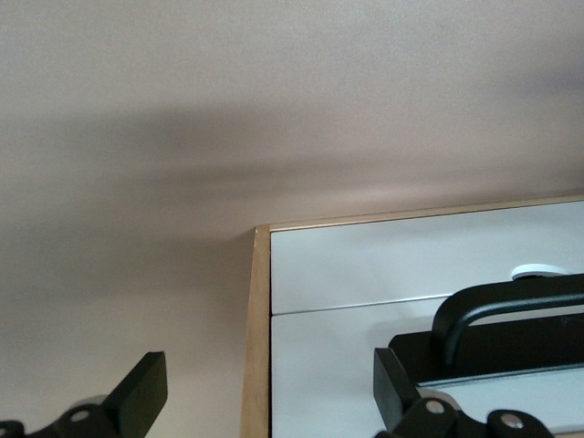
In the camera picture, the vertical way to aim at the handle is up.
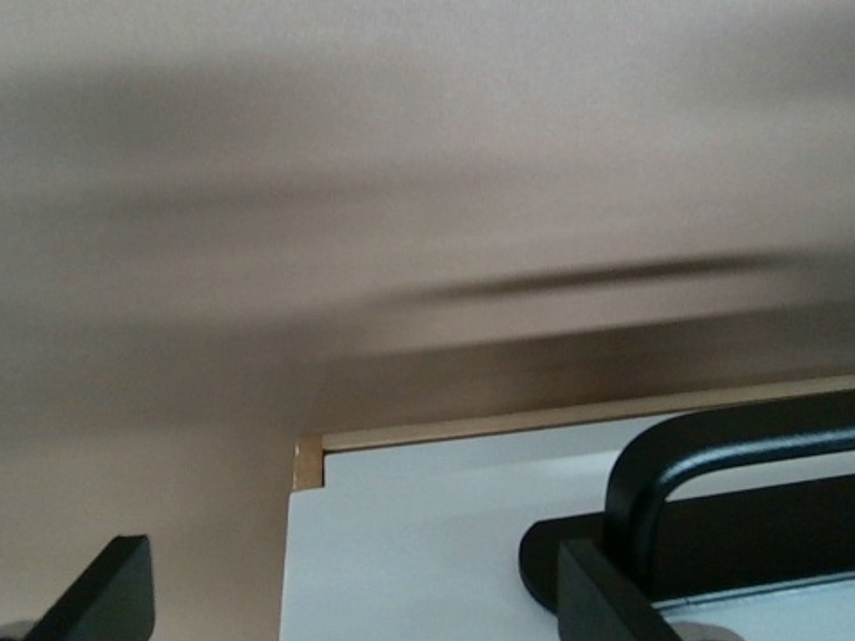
In the camera picture, the vertical way to aim at the handle is up.
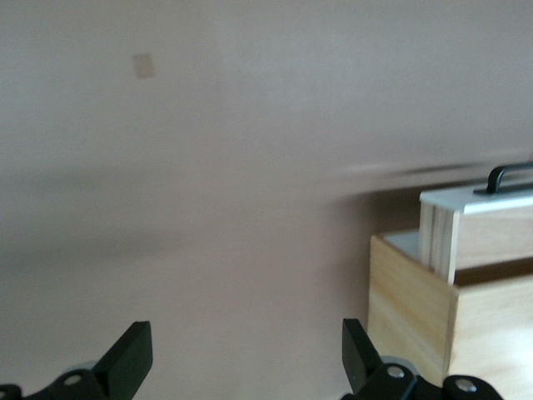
In the camera picture, the vertical way to aim at the handle is up.
